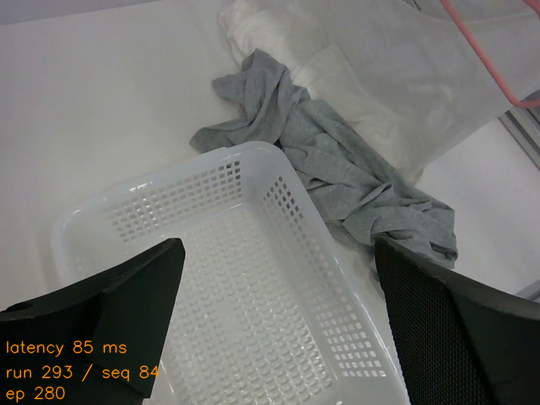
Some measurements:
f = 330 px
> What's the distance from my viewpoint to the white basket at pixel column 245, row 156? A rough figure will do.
395 millimeters
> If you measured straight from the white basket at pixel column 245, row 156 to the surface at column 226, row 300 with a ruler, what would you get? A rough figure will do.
185 millimeters
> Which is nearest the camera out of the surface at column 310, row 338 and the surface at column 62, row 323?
The surface at column 62, row 323
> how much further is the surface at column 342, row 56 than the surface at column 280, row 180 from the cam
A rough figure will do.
134 millimeters
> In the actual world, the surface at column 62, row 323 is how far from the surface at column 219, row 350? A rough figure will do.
367 millimeters
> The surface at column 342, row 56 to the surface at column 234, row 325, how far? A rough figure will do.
442 millimeters
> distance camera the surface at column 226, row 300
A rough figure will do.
423 millimeters
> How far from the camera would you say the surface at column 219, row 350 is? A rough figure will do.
400 millimeters
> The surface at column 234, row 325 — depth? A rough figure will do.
414 millimeters
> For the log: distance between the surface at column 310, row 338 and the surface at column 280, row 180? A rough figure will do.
205 millimeters
